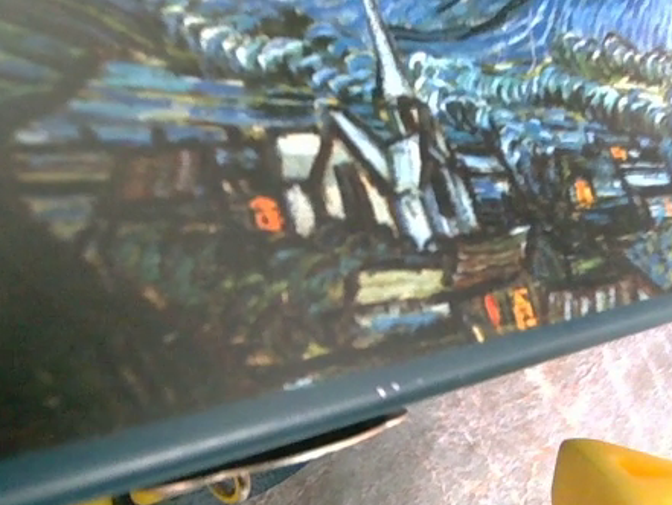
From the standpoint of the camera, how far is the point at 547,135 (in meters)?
0.062

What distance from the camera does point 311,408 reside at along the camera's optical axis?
0.043 metres

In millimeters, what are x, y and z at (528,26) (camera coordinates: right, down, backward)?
(22, -25, -66)

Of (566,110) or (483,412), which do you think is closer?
(566,110)

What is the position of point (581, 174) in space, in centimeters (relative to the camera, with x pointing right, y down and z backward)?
(2.6, -0.8, -6.2)

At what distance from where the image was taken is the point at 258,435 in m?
0.041

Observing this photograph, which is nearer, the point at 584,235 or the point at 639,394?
the point at 584,235

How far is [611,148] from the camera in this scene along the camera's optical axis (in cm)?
6.6

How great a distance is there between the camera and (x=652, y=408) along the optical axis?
170 mm

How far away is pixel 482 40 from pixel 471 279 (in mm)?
27

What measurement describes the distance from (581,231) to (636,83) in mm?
26

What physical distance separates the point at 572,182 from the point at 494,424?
0.093 m

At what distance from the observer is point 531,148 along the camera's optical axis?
2.37 inches

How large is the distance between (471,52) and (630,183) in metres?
0.023

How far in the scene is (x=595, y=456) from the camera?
0.266 ft

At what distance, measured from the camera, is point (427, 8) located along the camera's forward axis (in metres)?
0.060

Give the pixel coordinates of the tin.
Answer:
[331, 153]

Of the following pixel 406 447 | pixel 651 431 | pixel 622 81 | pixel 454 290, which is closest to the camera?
pixel 454 290
